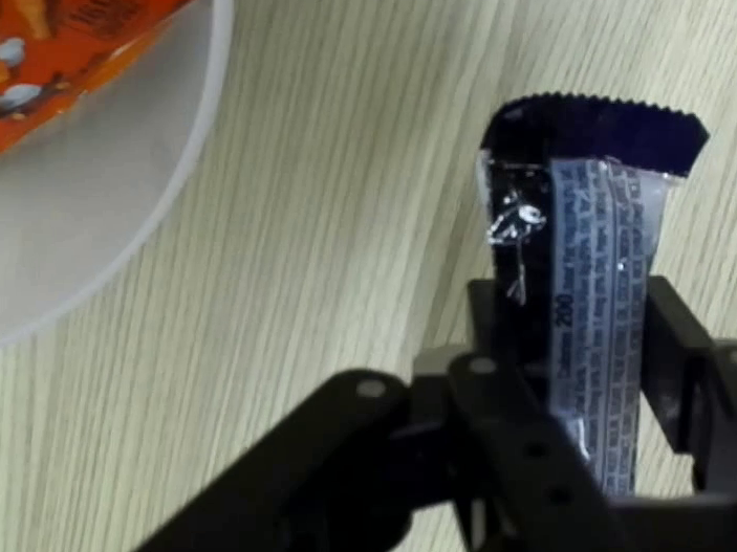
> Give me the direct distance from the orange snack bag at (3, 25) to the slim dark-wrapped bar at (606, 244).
14 cm.
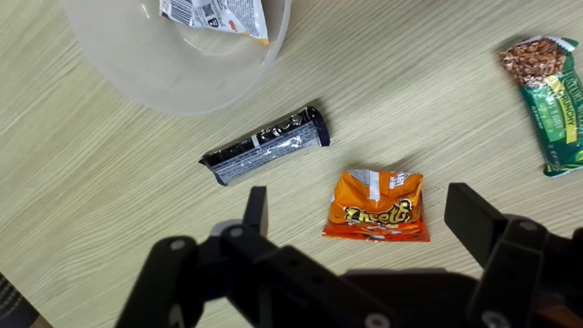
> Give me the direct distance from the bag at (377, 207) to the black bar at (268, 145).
13 cm.
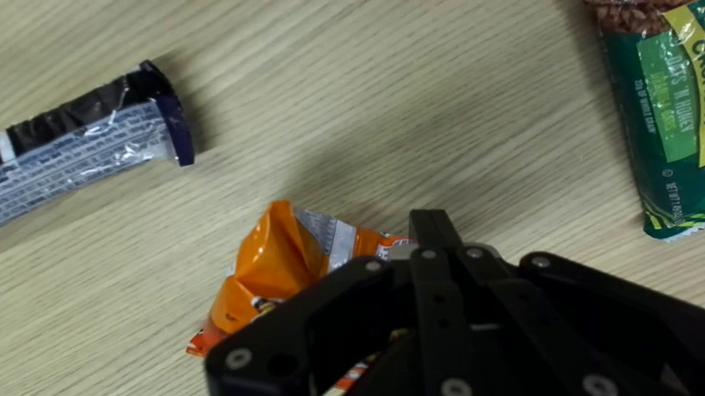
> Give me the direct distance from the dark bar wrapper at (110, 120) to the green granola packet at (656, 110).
23 cm.
